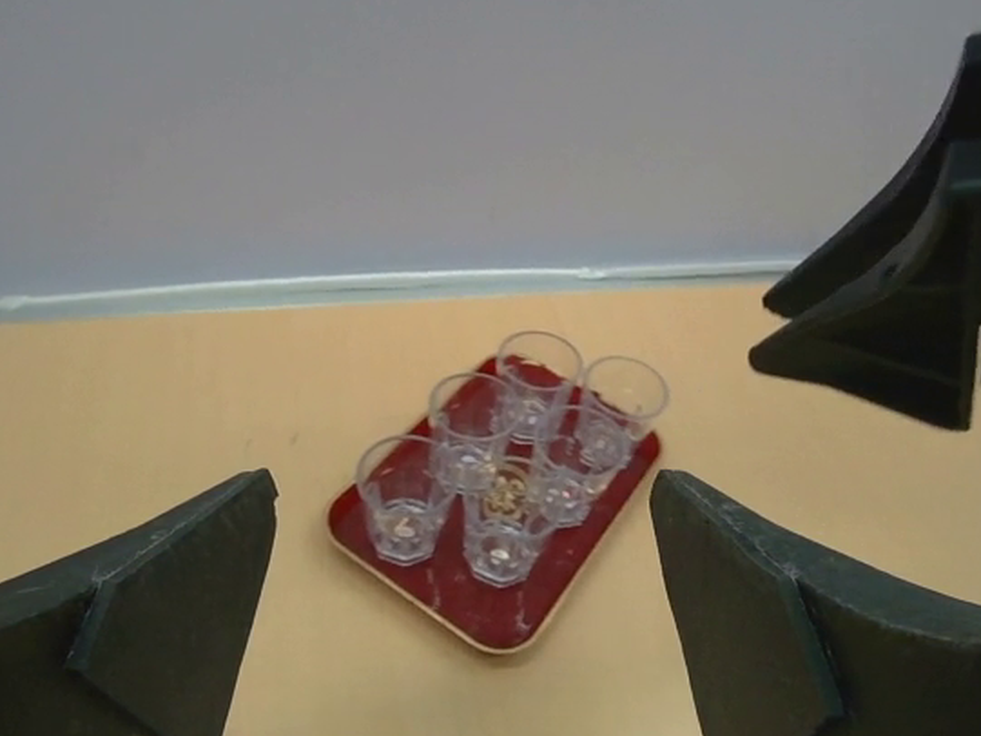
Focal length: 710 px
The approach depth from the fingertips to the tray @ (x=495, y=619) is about 9.9 centimetres.
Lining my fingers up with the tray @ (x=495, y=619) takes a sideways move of 0.9 centimetres to the right.
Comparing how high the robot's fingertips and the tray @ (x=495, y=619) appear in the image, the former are higher.
